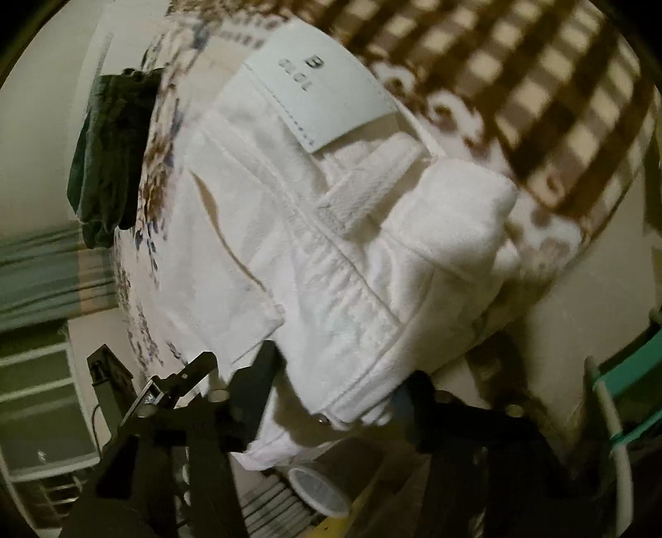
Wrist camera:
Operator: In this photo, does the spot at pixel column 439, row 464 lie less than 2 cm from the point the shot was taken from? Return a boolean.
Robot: False
